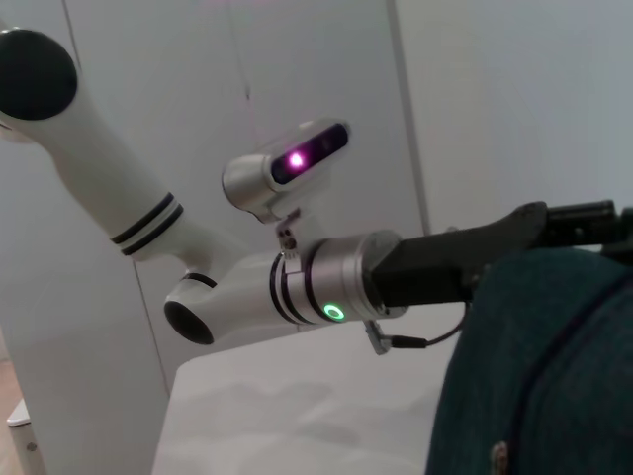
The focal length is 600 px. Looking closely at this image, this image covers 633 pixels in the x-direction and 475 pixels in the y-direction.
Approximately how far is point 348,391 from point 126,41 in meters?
1.094

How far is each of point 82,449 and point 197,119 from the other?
0.876 metres

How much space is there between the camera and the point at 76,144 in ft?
1.541

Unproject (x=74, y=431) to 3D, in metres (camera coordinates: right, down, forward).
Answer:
(-0.621, 0.481, 1.510)

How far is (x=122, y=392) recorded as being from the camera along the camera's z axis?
150.4cm

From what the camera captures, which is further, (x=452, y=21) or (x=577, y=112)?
(x=452, y=21)

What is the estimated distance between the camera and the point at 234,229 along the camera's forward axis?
142.0 centimetres

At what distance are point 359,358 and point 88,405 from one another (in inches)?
43.77

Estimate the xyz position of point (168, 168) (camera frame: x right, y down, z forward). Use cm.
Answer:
(-35.9, -16.4, 139.4)

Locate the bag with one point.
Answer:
[539,376]

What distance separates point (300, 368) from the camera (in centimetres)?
62.8

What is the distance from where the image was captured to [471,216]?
1176 millimetres

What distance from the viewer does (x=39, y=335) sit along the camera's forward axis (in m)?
1.469

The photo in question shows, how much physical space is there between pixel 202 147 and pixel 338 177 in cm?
32.5

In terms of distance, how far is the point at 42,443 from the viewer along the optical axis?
1515mm

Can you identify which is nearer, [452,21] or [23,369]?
[452,21]

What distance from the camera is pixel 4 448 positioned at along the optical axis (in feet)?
6.627

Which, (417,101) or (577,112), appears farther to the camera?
(417,101)
